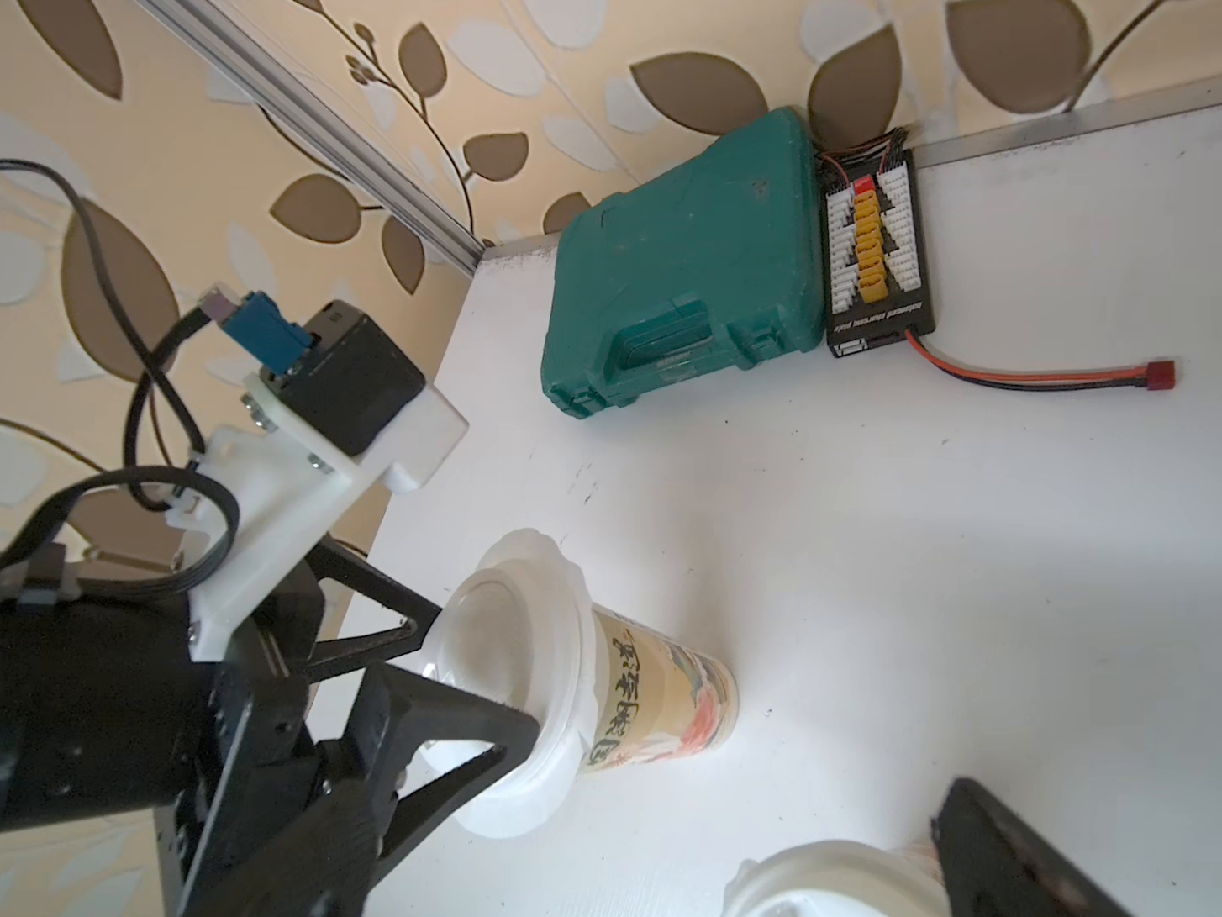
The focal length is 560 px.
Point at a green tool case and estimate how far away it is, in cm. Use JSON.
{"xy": [692, 264], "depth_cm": 44.4}
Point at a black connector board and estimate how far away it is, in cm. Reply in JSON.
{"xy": [865, 324], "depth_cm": 38.8}
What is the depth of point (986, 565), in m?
0.315
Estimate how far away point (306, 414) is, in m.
0.151
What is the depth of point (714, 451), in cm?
44.2
